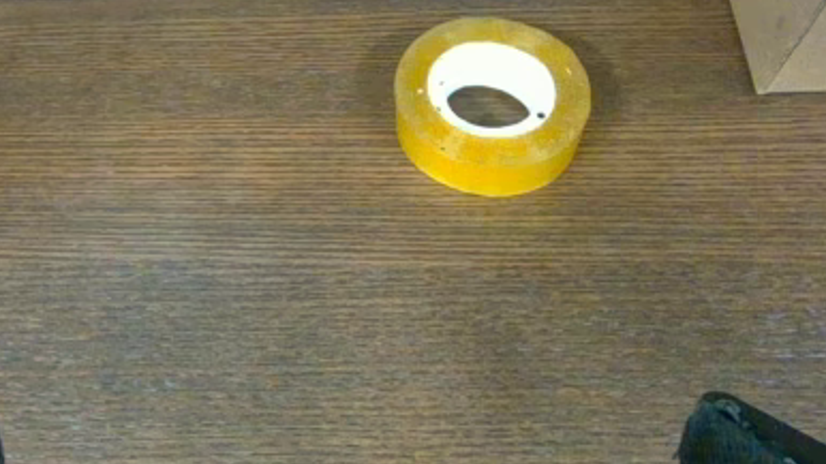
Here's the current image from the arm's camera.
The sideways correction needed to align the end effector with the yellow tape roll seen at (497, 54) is 4.5 centimetres right.
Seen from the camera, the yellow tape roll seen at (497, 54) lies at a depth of 21.1 centimetres.
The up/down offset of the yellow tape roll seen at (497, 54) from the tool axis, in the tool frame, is 1.4 centimetres up.
